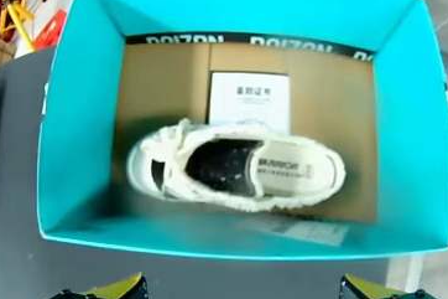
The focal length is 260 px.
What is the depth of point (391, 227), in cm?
30.0
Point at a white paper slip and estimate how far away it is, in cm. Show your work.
Pixel: (240, 96)
Opposite edges: (211, 98), (288, 104)
Size in the image = √((288 − 211)² + (104 − 98)²) = 77 px
Real size ≈ 10.8 cm
Distance from the camera = focal length × real size ÷ size in the image = 260 × 10.8 ÷ 77 = 36.5 cm
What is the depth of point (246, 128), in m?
0.26
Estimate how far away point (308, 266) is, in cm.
35.1
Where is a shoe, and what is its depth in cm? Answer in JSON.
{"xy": [243, 166], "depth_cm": 25.7}
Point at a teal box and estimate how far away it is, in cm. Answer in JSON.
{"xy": [116, 6], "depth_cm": 24.7}
